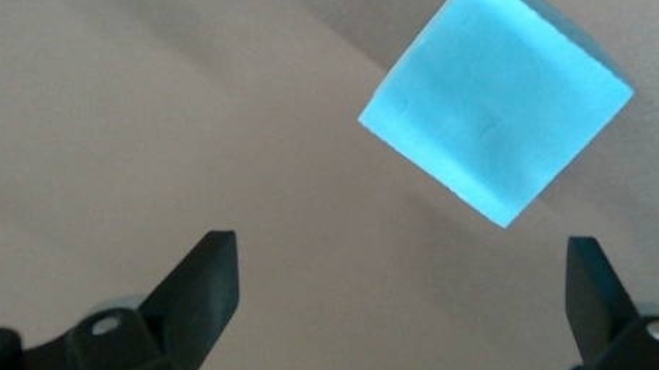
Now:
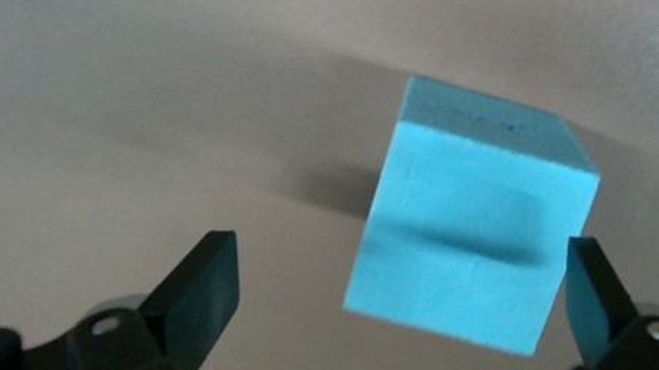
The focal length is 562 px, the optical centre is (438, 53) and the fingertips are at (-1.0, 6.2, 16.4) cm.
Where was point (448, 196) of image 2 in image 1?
[491, 58]
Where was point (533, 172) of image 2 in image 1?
[579, 64]
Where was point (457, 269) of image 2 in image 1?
[471, 127]
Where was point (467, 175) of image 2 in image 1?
[519, 44]
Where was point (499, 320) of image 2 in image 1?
[489, 186]
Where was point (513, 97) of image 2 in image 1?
[567, 13]
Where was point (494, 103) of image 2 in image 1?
[550, 8]
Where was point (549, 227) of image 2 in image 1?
[571, 118]
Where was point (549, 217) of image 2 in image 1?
[574, 109]
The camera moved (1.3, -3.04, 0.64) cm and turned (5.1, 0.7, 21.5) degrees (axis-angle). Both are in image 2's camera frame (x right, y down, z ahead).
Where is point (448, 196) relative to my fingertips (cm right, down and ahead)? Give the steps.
In image 1: (491, 58)
Lens distortion: small
With the camera's turn undone = (491, 58) rotated by (-5.1, -0.7, -21.5) degrees = (492, 88)
Parallax in y = 88 - 196 = -108 px
Pixels from centre = 88 - 53 = 35 px
Depth = (focal length * move down - pixels from centre * move ahead) / parallax = (562 * (-3.04) - 35 * 0.64) / (-108) = (-1708.48 - 22.4) / (-108) = -1730.88 / (-108) = 16.0 cm
Right of the camera = (x - centre x) * depth / focal length = (448 - 438) * 16.0 / 562 = 0.3 cm
Down from the camera = (y - centre y) * depth / focal length = (196 - 53) * 16.0 / 562 = 4.1 cm
Offset = (right, down, depth) - fingertips = (0.3, 4.1, 16.0) - (-1.0, 6.2, 16.4) = (1.3, -2.1, -0.4) cm
Is that point where the fingertips would close? no
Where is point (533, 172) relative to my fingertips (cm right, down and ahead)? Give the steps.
In image 1: (579, 64)
Lens distortion: small
With the camera's turn undone = (579, 64) rotated by (-5.1, -0.7, -21.5) degrees = (576, 62)
Parallax in y = 62 - 172 = -110 px
Pixels from centre = 62 - 53 = 9 px
Depth = (focal length * move down - pixels from centre * move ahead) / parallax = (562 * (-3.04) - 9 * 0.64) / (-110) = (-1708.48 - 5.76) / (-110) = -1714.24 / (-110) = 15.6 cm
Right of the camera = (x - centre x) * depth / focal length = (533 - 438) * 15.6 / 562 = 2.6 cm
Down from the camera = (y - centre y) * depth / focal length = (172 - 53) * 15.6 / 562 = 3.3 cm
Offset = (right, down, depth) - fingertips = (2.6, 3.3, 15.6) - (-1.0, 6.2, 16.4) = (3.6, -2.9, -0.8) cm
Is that point where the fingertips would close? no
